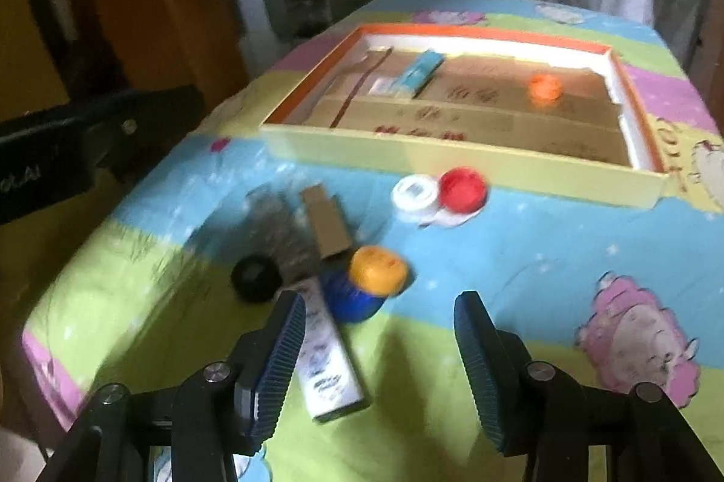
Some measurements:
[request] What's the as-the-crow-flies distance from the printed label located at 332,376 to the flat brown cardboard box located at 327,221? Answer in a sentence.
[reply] The straight-line distance between the printed label located at 332,376 and the flat brown cardboard box located at 327,221 is 0.094 meters.
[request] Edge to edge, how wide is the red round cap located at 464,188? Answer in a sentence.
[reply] The breadth of the red round cap located at 464,188 is about 0.032 meters.
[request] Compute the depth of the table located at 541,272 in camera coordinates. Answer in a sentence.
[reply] The table located at 541,272 lies at roughly 0.194 meters from the camera.
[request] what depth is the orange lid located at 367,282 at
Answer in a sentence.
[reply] The depth of the orange lid located at 367,282 is 0.186 meters.
